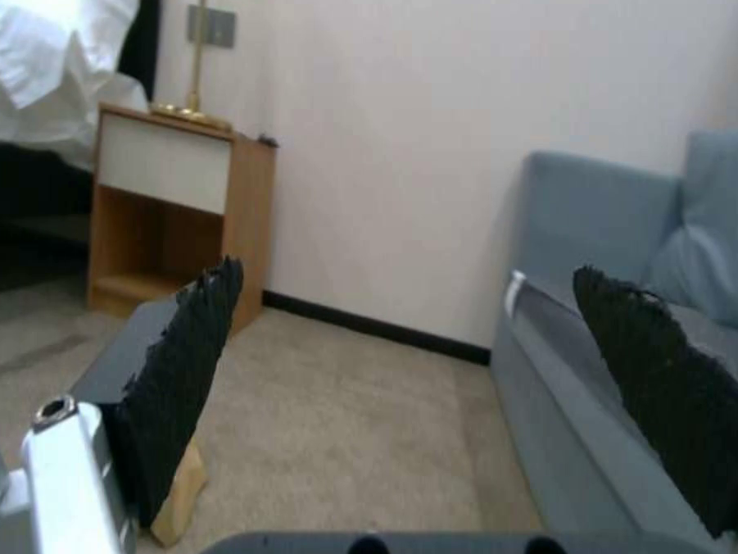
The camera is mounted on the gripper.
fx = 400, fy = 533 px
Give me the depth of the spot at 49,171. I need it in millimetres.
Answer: 1063 millimeters.
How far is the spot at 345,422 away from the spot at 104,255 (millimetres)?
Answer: 804 millimeters.
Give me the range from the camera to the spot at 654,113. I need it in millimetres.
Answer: 1284 millimeters.
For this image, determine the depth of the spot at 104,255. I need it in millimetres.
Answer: 1154 millimeters.
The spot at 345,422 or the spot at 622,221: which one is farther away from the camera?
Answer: The spot at 622,221.
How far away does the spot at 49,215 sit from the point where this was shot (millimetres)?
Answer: 1094 millimeters.
